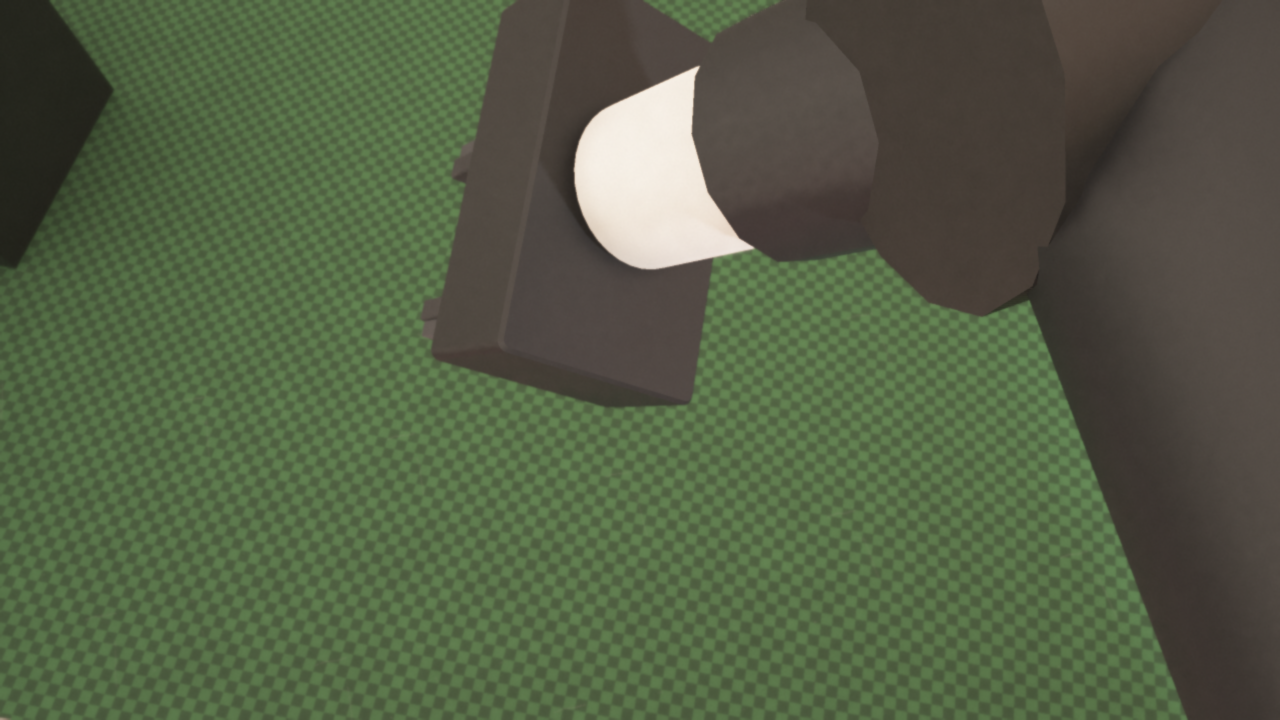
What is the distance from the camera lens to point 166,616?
51.28 inches

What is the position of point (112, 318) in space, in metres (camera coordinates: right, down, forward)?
(-0.846, -0.067, 1.504)

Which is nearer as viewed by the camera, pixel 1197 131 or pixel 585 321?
pixel 1197 131

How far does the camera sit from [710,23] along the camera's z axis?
178.1cm

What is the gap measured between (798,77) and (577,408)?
4.236 ft

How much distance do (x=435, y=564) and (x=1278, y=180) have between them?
4.352 feet

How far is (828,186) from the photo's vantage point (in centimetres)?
16.4

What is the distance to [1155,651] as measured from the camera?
4.219ft

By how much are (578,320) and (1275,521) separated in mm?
157

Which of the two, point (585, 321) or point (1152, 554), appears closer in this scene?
point (1152, 554)

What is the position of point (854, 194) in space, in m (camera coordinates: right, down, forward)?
(0.037, -0.029, 0.162)

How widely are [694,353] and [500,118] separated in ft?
0.255

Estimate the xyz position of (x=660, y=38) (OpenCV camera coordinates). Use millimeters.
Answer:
(5, -84, 244)

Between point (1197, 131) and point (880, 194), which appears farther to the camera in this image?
point (880, 194)

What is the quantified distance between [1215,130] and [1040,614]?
135.9 centimetres

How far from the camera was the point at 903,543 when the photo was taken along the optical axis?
53.14 inches

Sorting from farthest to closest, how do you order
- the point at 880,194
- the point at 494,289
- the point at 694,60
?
the point at 694,60, the point at 494,289, the point at 880,194

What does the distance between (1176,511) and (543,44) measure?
0.181m

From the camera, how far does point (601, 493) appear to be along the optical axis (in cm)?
138.1

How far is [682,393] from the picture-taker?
0.792 feet

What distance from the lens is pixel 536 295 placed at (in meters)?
0.215

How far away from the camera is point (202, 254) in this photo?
1.557m

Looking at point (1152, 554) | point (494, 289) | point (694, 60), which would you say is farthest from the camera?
point (694, 60)
